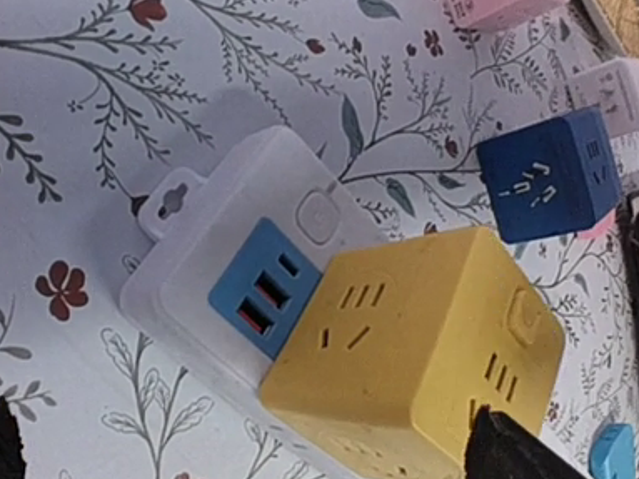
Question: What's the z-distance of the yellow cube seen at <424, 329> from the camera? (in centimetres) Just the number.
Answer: 12.5

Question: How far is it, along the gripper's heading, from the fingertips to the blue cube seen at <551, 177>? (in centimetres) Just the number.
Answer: 17.2

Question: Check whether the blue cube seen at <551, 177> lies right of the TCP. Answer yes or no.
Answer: Yes.

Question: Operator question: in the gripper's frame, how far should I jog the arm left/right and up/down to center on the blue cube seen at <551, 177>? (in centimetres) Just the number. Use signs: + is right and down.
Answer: [15.6, 3.3]

